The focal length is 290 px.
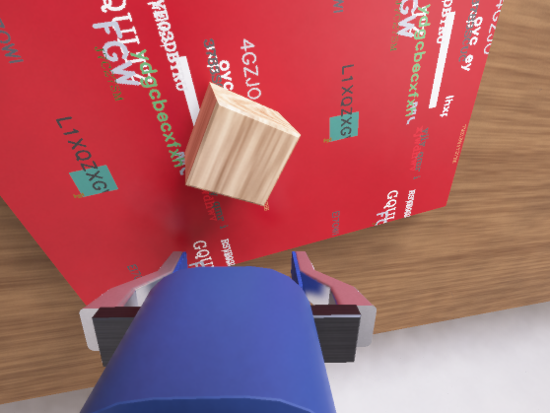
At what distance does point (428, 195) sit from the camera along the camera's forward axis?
171 mm

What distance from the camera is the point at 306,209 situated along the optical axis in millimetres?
152

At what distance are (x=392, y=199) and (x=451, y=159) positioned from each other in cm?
3.8

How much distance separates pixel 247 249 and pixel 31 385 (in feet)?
0.586

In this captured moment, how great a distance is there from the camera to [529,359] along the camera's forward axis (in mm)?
549

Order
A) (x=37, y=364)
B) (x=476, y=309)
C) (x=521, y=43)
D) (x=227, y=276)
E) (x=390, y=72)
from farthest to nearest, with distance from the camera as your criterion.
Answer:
(x=476, y=309), (x=37, y=364), (x=521, y=43), (x=390, y=72), (x=227, y=276)

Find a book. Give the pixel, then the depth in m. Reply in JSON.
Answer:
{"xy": [141, 64], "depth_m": 0.097}

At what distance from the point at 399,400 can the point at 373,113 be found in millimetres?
494

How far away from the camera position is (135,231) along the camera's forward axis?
0.132 metres

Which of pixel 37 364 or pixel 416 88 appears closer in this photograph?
pixel 416 88

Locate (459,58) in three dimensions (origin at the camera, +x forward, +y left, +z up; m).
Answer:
(0.128, -0.082, 0.066)

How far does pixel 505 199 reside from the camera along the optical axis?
0.713 feet

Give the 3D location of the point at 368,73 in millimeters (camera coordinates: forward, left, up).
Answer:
(120, -39, 56)

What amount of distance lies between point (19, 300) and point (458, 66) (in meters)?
0.248

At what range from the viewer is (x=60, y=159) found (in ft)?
0.348

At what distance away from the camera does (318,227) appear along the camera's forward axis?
0.161 meters

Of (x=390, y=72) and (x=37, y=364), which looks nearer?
(x=390, y=72)

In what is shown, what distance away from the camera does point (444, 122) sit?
145 mm

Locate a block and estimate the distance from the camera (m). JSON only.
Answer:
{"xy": [238, 147], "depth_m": 0.091}
